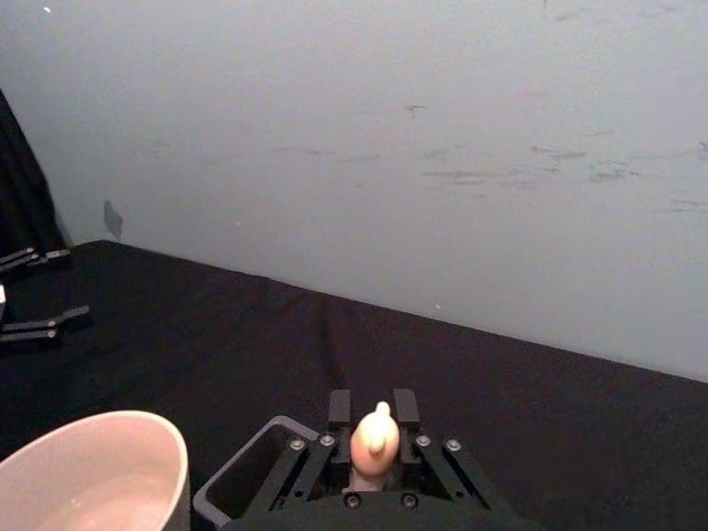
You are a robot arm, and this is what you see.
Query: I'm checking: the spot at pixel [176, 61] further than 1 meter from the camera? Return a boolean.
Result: false
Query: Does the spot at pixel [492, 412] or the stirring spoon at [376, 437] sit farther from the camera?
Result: the spot at pixel [492, 412]
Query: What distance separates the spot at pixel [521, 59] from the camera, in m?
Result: roughly 0.326 meters
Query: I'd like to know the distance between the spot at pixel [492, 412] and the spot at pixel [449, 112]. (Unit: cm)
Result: roughly 25.3 centimeters
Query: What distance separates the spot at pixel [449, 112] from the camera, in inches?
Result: roughly 14.7 inches
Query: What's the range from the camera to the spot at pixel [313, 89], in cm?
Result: roughly 43.4 centimeters
